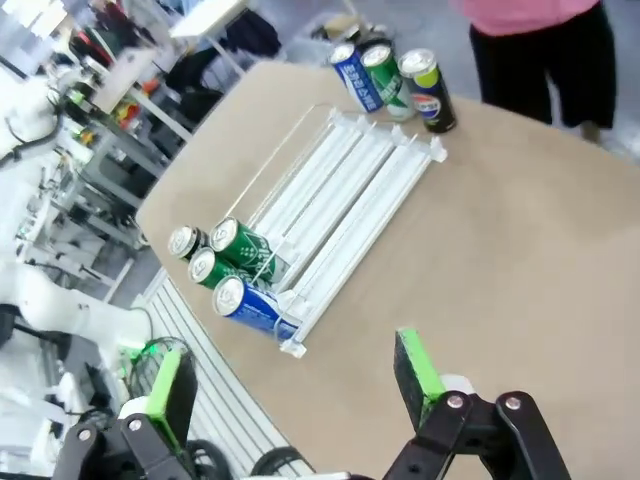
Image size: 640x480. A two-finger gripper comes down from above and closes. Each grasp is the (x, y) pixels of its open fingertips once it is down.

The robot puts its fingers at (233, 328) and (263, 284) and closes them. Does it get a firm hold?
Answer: Yes

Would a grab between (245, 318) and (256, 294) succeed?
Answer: No

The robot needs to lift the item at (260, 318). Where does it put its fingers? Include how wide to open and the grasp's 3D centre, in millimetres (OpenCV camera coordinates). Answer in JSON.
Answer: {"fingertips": [[233, 327], [265, 268]], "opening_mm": 86, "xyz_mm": [-90, 62, 449]}

